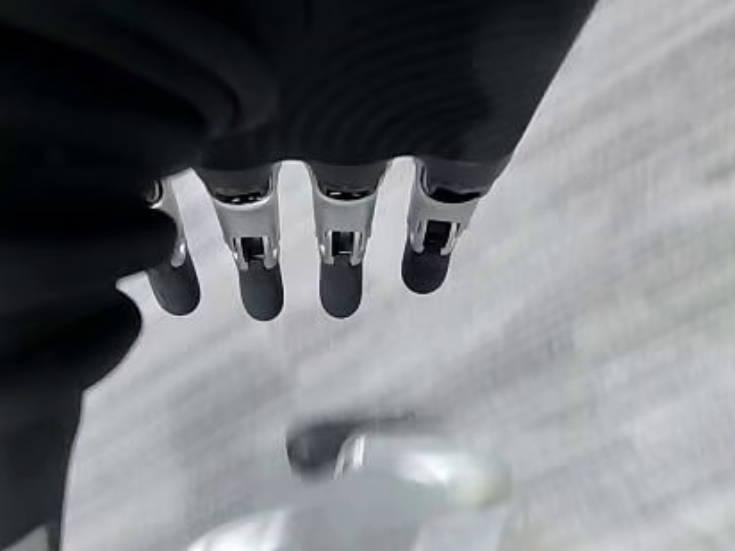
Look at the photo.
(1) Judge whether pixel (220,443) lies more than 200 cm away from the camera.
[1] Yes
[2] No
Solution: [2] No
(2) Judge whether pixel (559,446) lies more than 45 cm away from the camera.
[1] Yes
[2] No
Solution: [1] Yes
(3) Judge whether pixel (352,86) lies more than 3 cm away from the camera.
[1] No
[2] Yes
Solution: [2] Yes
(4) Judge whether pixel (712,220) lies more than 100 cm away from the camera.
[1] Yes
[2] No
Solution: [2] No
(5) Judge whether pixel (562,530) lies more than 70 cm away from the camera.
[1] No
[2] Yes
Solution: [1] No
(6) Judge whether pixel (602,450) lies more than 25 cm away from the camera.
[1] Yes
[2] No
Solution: [1] Yes
